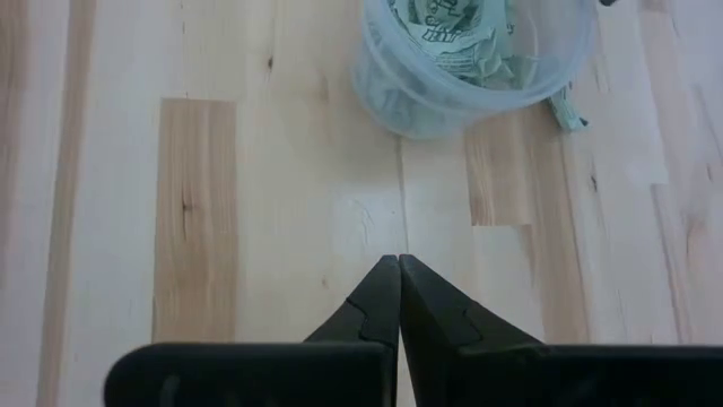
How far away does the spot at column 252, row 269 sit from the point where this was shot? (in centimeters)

19.0 cm.

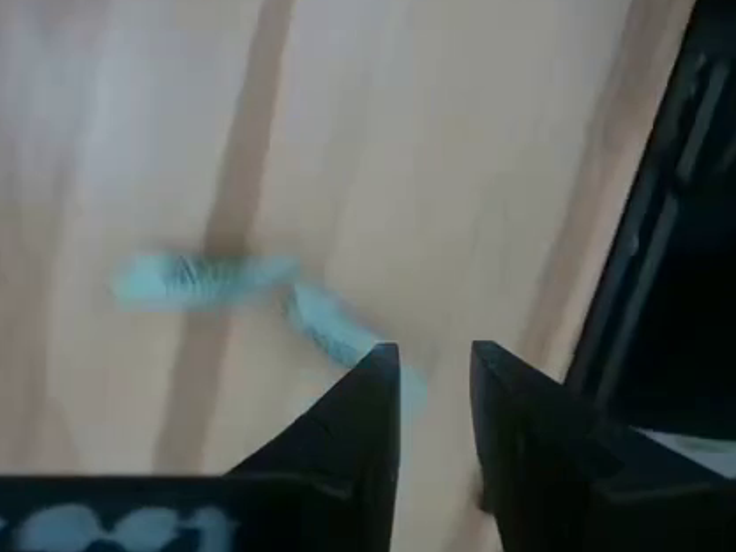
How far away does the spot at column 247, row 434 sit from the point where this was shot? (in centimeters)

21.2 cm.

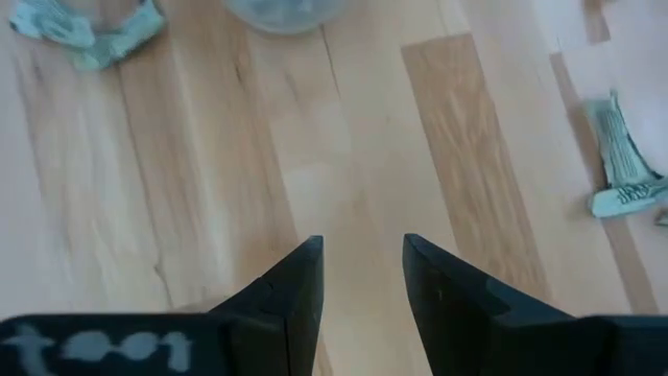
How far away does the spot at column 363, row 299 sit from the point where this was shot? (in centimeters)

18.9 cm.

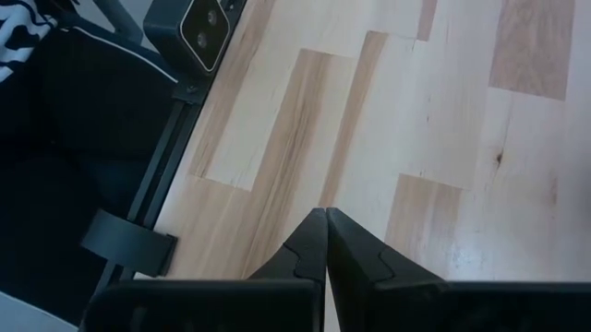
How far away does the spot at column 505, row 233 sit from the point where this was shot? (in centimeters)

17.2 cm.

